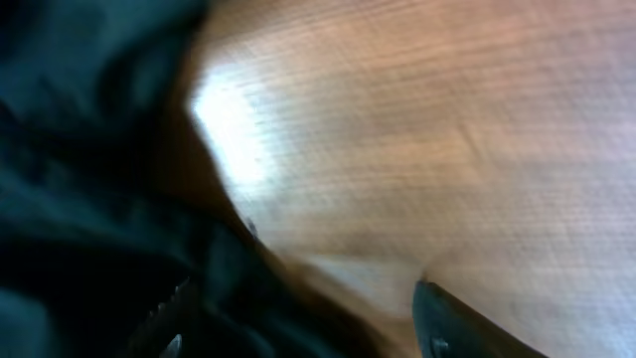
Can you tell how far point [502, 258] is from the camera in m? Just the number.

0.089

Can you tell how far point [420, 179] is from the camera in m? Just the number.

0.093

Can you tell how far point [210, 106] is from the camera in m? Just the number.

0.112

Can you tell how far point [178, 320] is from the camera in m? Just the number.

0.076

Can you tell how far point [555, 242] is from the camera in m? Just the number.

0.084

